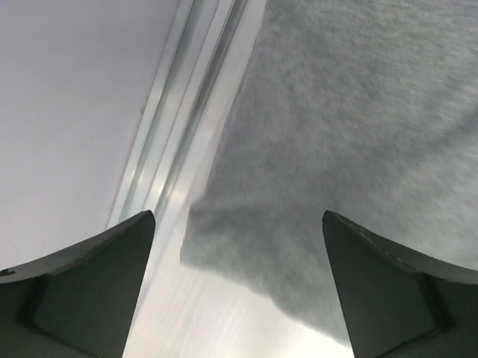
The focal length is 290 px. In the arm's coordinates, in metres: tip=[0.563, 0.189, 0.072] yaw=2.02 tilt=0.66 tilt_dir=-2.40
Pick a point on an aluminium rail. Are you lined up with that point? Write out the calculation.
Aluminium rail: at (168, 149)
Going straight down, the gripper lands at: (253, 189)
Error right in the image ≈ -0.063 m
Error up in the image ≈ 0.025 m
Image right, in the arm's axes = (cos(yaw), sin(yaw)) = (cos(2.02), sin(2.02)) = (-0.434, 0.901)
Image up, in the arm's axes = (-sin(yaw), cos(yaw)) = (-0.901, -0.434)
Move = error right * image right + error up * image up = -0.063 * (-0.434, 0.901) + 0.025 * (-0.901, -0.434) = (0.005, -0.068) m
Target = tip + move = (0.563, 0.189) + (0.005, -0.068) = (0.568, 0.121) m
Length of the move = sqrt(0.005^2 + (-0.068)^2) = 0.068 m
Lined up (within 0.02 m)? 0.068 >= 0.02, so no
